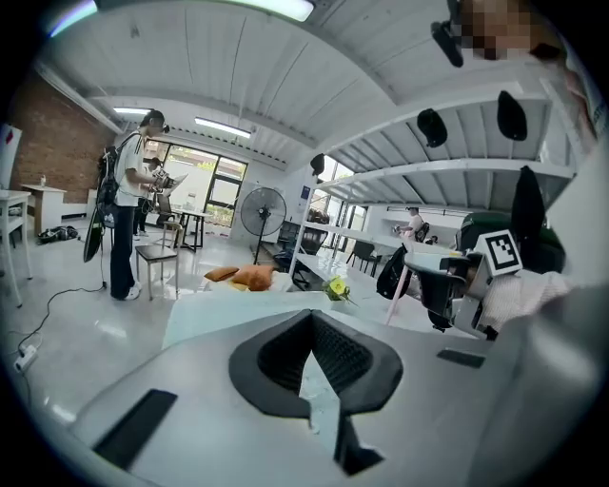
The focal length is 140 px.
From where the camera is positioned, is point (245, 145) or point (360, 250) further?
point (245, 145)

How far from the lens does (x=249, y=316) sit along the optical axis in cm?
40.9

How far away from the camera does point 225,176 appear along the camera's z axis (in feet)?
12.814

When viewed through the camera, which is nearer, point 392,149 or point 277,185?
point 392,149

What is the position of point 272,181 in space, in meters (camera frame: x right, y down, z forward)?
(-1.103, -1.976, 4.396)

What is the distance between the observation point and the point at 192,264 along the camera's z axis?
2.019 metres

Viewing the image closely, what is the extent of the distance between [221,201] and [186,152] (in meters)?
2.003

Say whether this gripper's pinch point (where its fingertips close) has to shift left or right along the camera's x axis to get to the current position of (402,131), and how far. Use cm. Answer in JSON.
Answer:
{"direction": "right", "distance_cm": 71.9}

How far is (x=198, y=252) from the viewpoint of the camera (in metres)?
2.532

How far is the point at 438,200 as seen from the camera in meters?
0.863

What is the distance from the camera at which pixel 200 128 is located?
2.724 meters

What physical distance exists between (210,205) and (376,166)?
446.3 cm

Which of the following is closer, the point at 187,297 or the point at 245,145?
the point at 187,297

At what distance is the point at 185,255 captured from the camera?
87.90 inches

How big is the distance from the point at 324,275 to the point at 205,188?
4.601 meters

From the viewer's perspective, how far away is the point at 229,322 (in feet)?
1.156

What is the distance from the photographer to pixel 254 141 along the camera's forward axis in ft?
10.893

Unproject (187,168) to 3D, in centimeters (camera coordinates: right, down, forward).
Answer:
(-362.1, -223.8, 336.9)

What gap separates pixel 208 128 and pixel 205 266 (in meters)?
3.568

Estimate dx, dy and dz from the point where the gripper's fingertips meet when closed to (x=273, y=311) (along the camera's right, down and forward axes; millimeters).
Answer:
(-124, 191, 359)

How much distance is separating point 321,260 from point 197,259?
2.277 metres

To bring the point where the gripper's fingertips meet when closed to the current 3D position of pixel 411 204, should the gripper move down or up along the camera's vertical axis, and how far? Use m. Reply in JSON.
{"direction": "up", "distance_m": 0.400}

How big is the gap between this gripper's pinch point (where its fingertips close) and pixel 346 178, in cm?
117.7

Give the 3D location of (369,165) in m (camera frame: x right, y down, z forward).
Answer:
(0.742, -0.898, 1.503)

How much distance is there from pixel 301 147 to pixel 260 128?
3.687ft

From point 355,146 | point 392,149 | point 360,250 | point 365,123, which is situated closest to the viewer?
point 392,149

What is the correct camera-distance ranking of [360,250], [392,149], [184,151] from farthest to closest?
1. [184,151]
2. [360,250]
3. [392,149]
